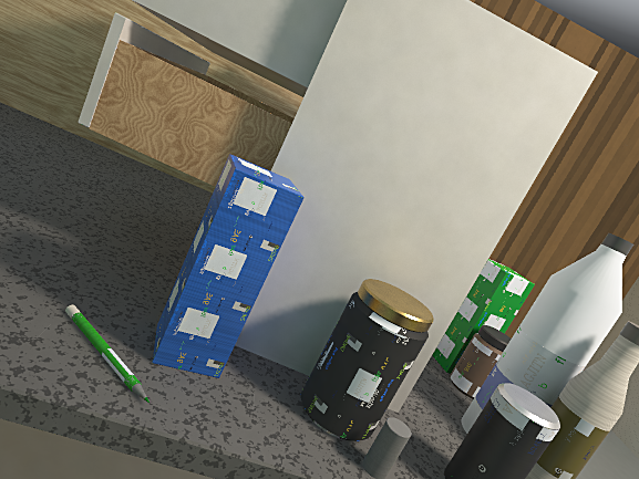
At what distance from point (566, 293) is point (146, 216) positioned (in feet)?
2.188

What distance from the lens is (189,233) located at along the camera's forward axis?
83.7 cm

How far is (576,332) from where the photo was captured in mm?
542

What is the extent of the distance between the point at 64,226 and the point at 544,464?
2.223ft

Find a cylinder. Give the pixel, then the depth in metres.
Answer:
(387, 448), 0.436 metres

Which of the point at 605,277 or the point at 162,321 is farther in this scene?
the point at 605,277

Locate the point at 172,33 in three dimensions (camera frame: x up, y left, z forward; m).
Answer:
(0.472, 0.338, 1.070)

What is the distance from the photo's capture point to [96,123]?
0.516 meters

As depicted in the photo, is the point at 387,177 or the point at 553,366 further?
the point at 553,366

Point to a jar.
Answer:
(366, 360)

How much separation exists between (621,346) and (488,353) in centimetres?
21.7

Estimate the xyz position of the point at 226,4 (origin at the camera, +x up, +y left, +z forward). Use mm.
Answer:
(245, 97, 486)

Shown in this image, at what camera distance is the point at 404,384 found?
56.9 centimetres

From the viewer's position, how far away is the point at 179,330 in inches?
17.69

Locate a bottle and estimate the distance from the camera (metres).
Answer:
[586,416], 0.505 metres

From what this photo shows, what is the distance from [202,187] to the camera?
1.178 m

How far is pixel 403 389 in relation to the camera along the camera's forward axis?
1.872 feet

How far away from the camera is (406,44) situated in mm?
472

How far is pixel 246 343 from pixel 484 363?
1.236 ft

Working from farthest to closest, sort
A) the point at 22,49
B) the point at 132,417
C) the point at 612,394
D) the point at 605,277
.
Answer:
the point at 22,49
the point at 605,277
the point at 612,394
the point at 132,417
